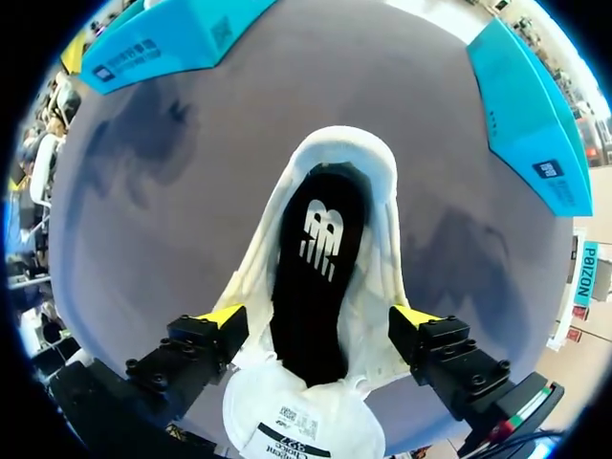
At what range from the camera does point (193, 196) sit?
7.08 inches

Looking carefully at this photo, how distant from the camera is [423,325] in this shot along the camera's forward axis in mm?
71

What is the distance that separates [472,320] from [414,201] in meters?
0.201

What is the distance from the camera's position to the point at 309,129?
0.186 meters

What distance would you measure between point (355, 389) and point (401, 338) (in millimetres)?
57

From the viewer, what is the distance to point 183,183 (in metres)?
0.178

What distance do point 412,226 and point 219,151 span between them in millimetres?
219

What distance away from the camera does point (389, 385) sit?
8.01 inches

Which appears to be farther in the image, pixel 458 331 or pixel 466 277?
pixel 466 277

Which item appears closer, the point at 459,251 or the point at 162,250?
the point at 162,250

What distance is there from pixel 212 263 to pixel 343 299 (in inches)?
5.27

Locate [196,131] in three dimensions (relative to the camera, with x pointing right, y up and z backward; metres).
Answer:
(-0.141, 0.119, -0.177)

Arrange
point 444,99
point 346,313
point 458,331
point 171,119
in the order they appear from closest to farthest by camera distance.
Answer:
1. point 458,331
2. point 346,313
3. point 171,119
4. point 444,99

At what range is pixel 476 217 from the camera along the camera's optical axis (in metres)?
0.203

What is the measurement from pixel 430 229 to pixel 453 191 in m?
0.060

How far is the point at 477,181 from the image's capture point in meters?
0.202

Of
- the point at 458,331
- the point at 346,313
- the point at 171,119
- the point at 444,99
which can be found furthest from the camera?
the point at 444,99

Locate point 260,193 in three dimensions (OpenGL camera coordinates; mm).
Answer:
(-57, 40, -185)

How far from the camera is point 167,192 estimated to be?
0.177m

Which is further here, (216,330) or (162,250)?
(162,250)

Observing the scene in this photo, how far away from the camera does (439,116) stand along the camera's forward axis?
0.642ft

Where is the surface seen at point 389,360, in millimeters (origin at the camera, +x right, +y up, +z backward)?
(41, -73, -95)

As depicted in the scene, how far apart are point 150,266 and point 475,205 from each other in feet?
1.363
